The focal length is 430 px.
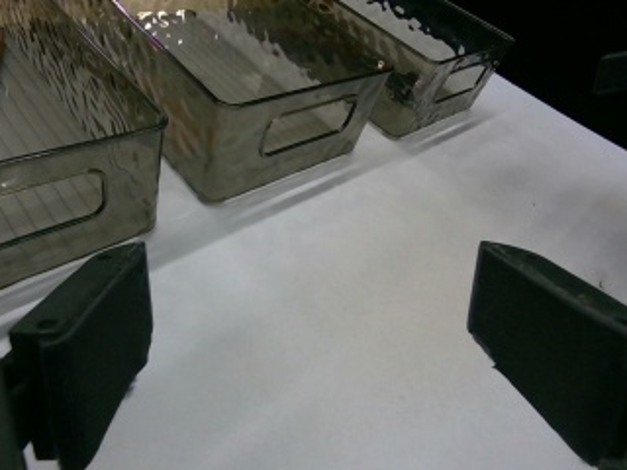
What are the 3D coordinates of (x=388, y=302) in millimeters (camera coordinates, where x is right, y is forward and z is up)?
(45, 265, -41)

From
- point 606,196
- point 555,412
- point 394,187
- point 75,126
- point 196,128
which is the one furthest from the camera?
point 606,196

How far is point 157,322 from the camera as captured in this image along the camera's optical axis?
0.210 metres

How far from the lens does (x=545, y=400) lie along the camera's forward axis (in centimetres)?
8.0

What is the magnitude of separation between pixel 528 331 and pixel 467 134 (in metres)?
0.395

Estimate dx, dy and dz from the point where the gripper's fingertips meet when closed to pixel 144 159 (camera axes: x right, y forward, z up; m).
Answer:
(-0.081, 0.084, 0.044)

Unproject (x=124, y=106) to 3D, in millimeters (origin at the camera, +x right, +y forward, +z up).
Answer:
(-102, 222, 69)

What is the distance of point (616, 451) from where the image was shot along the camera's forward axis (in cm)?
7.1

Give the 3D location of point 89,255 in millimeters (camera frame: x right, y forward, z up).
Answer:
(-121, 219, -11)

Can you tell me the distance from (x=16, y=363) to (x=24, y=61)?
345mm

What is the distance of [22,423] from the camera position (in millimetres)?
59

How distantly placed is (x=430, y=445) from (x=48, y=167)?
215 mm

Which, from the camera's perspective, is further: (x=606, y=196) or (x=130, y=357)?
(x=606, y=196)

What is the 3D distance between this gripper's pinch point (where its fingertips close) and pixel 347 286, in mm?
152

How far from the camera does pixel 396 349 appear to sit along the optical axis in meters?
0.244

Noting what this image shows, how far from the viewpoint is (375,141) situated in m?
0.382

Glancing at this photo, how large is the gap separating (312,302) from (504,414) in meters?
0.119

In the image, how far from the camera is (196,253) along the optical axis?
0.245 metres

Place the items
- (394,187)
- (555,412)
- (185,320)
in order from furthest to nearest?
(394,187) → (185,320) → (555,412)

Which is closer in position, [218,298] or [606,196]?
[218,298]

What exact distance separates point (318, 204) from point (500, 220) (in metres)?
0.158

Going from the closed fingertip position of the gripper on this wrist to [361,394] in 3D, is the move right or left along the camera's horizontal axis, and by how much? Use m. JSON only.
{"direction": "right", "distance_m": 0.024}

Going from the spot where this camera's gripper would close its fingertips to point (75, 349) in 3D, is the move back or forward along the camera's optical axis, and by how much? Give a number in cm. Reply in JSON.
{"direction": "back", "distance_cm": 5.2}

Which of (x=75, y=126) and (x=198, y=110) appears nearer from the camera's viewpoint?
(x=198, y=110)

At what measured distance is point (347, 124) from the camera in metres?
0.318

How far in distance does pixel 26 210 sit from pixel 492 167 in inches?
15.00

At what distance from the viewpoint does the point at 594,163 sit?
18.94 inches
